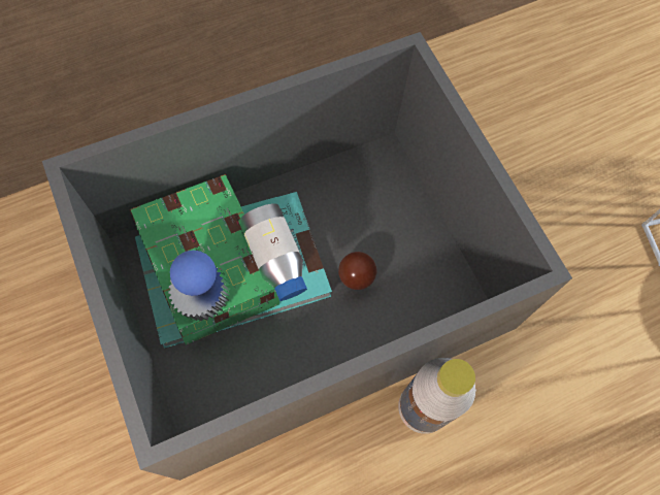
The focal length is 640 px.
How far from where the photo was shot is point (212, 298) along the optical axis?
2.024 feet

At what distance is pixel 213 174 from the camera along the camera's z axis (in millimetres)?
728

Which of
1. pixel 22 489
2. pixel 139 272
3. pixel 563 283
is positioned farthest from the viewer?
pixel 139 272

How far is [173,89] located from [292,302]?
1074 millimetres

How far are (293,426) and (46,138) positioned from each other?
1.187 m

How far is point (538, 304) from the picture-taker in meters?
0.634

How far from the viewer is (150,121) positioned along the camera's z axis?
1.578 m

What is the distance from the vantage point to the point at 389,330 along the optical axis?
72.2cm

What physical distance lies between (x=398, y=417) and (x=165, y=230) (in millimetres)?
318

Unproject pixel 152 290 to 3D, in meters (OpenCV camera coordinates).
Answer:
(-0.197, 0.047, 0.712)

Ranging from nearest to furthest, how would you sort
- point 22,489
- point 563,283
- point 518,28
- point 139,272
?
point 563,283 → point 22,489 → point 139,272 → point 518,28

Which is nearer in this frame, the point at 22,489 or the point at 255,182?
the point at 22,489

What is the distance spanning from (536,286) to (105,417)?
0.458m

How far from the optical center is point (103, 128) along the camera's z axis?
1.566 metres

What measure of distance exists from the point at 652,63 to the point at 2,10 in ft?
5.193

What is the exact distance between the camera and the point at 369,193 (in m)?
0.788

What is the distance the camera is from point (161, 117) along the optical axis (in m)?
1.584

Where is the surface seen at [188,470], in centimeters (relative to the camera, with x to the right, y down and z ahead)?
(-13.7, 21.6, 62.0)

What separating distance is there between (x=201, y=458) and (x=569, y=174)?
0.555m

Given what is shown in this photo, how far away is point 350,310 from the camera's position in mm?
730

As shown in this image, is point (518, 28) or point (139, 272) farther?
point (518, 28)

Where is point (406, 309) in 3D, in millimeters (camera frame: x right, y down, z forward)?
(88, 71, 732)

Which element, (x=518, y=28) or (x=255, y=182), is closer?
(x=255, y=182)
